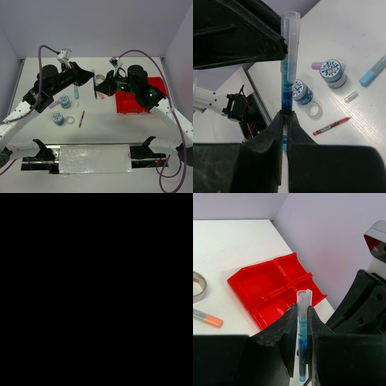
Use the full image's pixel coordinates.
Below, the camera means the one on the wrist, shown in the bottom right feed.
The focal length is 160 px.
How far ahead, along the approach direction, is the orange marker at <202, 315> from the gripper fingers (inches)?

Estimated 5.5 inches.

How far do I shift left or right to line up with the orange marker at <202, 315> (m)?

About 0.286 metres to the left, I think.

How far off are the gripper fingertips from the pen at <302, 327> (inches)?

Something like 0.8 inches.

